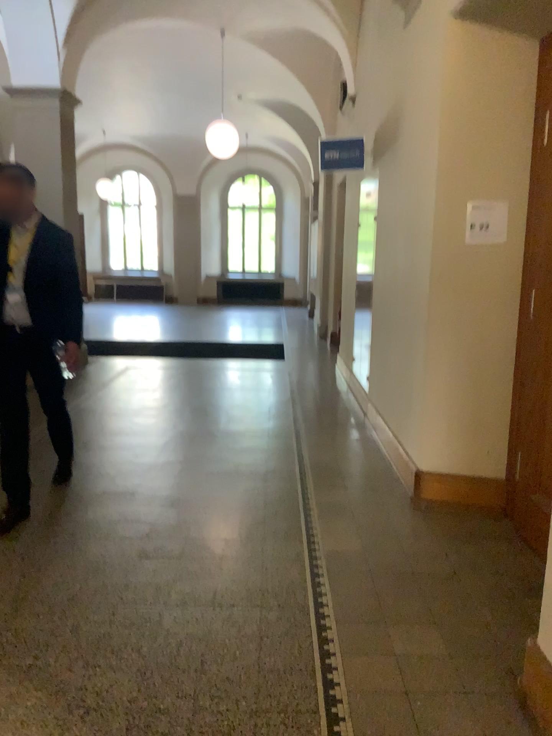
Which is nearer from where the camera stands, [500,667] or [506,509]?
[500,667]

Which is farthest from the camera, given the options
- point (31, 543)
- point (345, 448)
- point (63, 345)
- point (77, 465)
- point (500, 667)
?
point (345, 448)

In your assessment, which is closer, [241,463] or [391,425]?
[241,463]

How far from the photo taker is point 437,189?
3389mm

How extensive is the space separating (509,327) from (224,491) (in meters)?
1.92

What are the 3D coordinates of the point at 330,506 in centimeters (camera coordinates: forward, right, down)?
(358, 33, 85)

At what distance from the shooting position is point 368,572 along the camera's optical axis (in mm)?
2826

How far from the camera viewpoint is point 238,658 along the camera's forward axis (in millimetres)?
2211

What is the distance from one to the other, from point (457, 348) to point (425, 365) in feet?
0.73

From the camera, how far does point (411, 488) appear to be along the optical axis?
12.0ft

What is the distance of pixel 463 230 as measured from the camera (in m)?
3.34

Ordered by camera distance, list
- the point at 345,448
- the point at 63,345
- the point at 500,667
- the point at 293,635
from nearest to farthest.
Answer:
the point at 500,667
the point at 293,635
the point at 63,345
the point at 345,448

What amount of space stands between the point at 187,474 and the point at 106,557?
1153mm

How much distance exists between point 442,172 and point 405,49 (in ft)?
3.97

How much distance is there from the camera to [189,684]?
6.82 ft

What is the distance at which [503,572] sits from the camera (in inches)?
112

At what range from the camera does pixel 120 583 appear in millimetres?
2701

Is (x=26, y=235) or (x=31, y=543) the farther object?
(x=26, y=235)

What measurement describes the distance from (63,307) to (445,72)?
95.8 inches

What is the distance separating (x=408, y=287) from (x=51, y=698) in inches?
115

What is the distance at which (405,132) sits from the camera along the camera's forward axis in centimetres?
399

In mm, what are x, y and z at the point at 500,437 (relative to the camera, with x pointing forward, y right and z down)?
(3486, 1279, 437)

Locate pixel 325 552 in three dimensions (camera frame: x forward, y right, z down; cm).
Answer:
(302, 25, 94)
